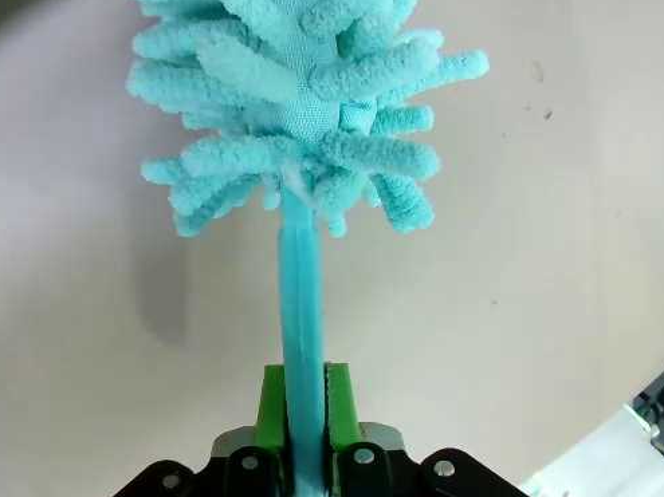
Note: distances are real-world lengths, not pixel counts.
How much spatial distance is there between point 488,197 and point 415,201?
0.129 meters

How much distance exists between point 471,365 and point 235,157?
21.4 cm

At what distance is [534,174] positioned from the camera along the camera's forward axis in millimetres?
238

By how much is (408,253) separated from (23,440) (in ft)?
0.720

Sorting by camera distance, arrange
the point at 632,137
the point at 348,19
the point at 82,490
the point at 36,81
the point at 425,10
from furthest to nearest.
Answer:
the point at 632,137, the point at 82,490, the point at 425,10, the point at 36,81, the point at 348,19

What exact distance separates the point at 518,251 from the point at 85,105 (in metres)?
0.221

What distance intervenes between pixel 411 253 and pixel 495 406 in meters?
0.132

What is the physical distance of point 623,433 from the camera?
0.437m

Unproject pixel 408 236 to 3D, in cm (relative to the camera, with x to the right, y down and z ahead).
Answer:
(3.6, -0.6, 22.7)

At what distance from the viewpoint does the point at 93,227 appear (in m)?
0.183

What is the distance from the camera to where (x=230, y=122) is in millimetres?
107

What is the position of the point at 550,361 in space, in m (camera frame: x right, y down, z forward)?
(0.143, 0.071, 0.290)

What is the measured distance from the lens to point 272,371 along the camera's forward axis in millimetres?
140

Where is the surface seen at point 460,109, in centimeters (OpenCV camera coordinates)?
(6.0, -6.5, 21.4)

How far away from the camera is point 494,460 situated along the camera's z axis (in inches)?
12.15

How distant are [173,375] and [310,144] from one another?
0.155 metres

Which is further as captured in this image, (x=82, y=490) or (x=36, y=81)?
(x=82, y=490)

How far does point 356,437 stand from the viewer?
11.3 centimetres

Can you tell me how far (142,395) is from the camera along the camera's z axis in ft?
0.703

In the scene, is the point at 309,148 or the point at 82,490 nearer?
the point at 309,148

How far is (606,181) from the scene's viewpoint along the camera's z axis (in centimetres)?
25.5

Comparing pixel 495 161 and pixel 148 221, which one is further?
pixel 495 161

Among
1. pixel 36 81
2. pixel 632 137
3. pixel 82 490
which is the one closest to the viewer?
pixel 36 81
